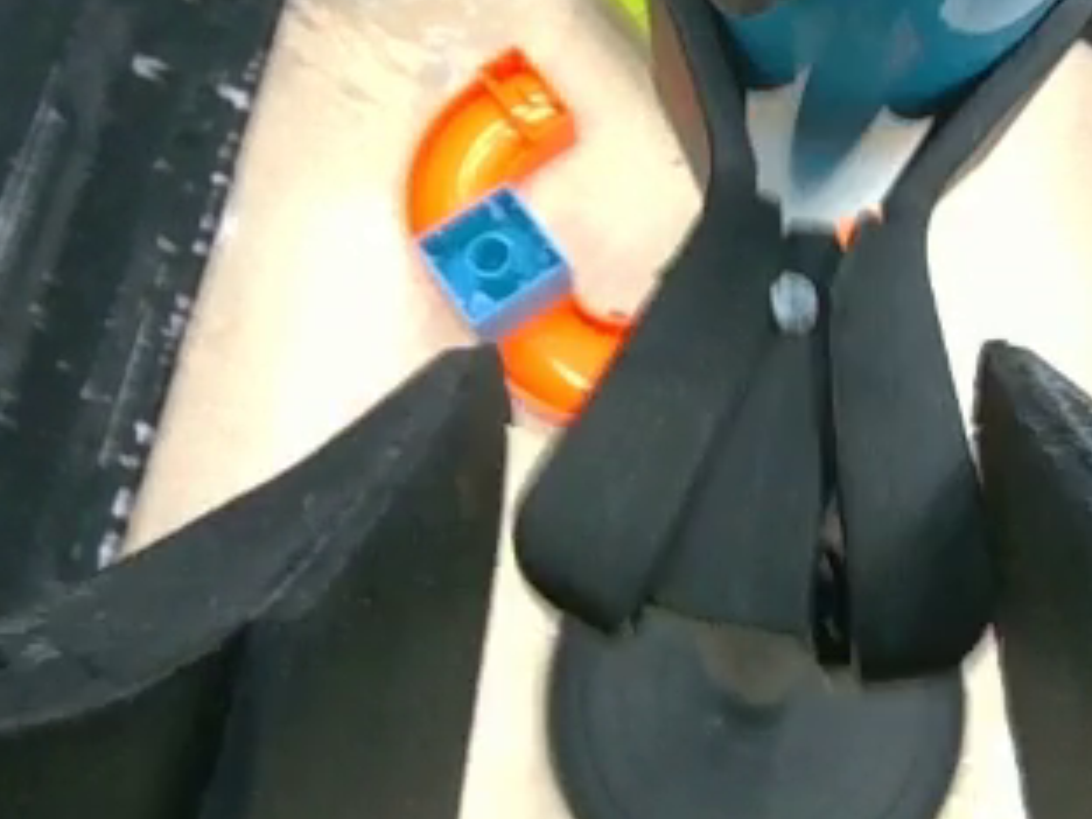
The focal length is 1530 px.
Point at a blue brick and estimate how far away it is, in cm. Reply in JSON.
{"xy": [498, 264], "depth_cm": 43.0}
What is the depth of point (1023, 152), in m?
0.47
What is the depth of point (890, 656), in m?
0.13
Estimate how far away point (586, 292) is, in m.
0.45
